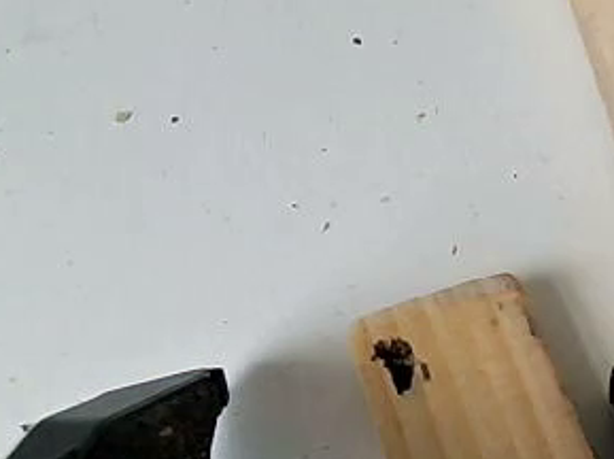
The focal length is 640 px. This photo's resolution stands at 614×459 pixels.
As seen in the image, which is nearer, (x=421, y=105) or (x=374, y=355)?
(x=374, y=355)

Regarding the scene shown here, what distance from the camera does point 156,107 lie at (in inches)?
5.01

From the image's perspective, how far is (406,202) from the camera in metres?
0.110

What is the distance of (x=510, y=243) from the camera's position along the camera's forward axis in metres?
0.102

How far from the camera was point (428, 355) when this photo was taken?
91mm

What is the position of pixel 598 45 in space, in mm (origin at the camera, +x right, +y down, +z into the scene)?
(51, -32, 115)

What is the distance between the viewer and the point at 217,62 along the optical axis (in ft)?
0.427

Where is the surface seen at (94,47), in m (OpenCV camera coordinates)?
(-0.038, -0.032, 0.136)

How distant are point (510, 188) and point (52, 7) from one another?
0.095 meters

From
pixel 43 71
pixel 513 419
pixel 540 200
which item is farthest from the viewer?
pixel 43 71

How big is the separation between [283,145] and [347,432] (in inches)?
2.05

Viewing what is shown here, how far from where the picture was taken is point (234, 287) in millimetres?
107

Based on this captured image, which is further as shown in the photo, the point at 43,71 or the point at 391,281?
the point at 43,71

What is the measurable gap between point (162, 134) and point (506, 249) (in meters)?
0.064

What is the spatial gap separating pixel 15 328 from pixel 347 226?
0.055 meters

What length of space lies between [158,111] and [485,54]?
0.060 meters

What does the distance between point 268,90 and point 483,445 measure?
0.247 ft

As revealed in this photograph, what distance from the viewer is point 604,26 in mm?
112

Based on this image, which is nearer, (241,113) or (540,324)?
(540,324)

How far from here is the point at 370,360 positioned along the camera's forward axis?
9.3 cm

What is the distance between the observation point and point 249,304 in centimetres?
10.5

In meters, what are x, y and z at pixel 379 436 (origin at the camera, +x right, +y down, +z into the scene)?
(0.010, 0.029, 0.086)

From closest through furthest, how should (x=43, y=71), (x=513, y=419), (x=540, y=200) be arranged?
(x=513, y=419), (x=540, y=200), (x=43, y=71)
